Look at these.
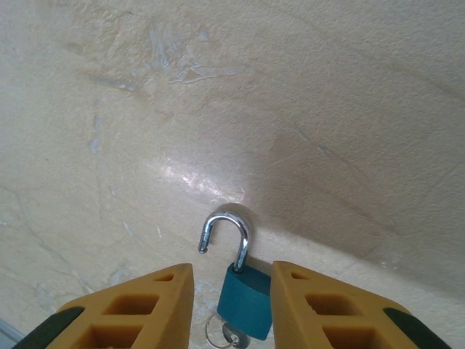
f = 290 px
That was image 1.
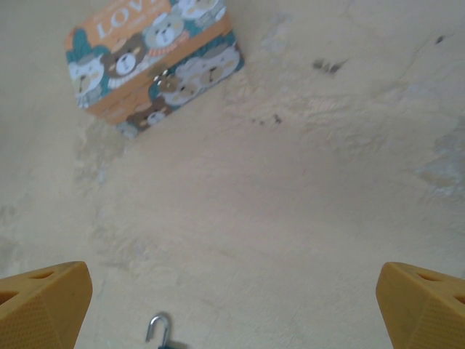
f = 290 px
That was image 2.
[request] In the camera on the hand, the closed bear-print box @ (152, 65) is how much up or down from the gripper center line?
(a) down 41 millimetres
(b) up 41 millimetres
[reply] b
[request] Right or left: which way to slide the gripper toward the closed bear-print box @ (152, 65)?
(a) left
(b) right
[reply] a
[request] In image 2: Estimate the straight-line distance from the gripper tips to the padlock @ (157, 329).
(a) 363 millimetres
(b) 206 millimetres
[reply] b
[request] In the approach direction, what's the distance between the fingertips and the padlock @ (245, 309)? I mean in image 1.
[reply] 10 millimetres.
